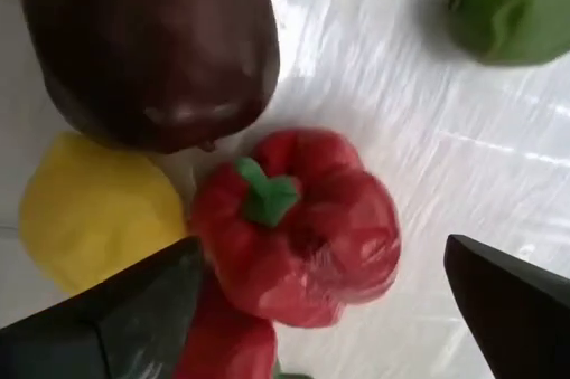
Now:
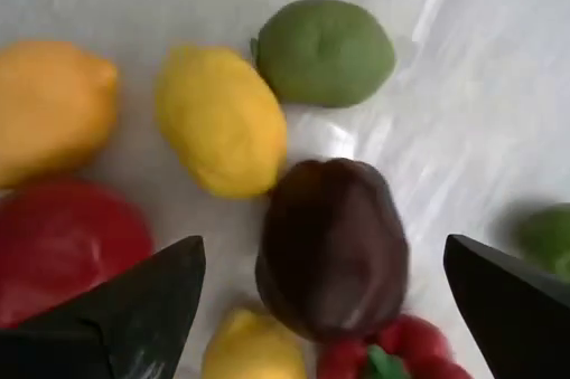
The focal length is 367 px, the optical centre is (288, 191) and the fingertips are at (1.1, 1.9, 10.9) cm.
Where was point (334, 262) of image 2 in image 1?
out of view
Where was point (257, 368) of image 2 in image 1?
[94, 196]
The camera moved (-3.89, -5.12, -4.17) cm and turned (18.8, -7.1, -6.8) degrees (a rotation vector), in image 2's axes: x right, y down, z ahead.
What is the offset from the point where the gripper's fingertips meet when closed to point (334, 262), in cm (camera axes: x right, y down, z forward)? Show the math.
Same point in image 1: out of view, so can't triangulate
Depth by eye ≈ 13.4 cm
Right of the camera = (x − centre x) × depth / focal length = (334 − 288) × 13.4 / 367 = 1.7 cm
Down from the camera = (y − centre y) × depth / focal length = (262 − 191) × 13.4 / 367 = 2.6 cm
From the fingertips = (right, down, depth) − fingertips = (1.7, 2.6, 13.4) − (1.1, 1.9, 10.9) = (0.6, 0.7, 2.5) cm
Is that point where the fingertips would close? no
